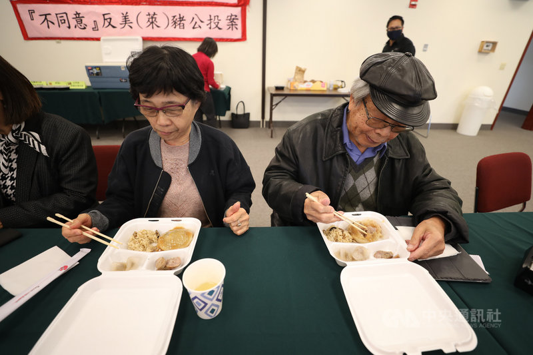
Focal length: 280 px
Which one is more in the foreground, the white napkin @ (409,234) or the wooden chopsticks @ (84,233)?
wooden chopsticks
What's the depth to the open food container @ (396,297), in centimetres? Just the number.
68
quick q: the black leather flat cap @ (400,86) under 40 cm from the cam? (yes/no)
no
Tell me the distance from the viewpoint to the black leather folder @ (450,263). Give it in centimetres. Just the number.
76
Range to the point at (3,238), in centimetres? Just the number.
80
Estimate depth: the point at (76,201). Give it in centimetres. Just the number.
101
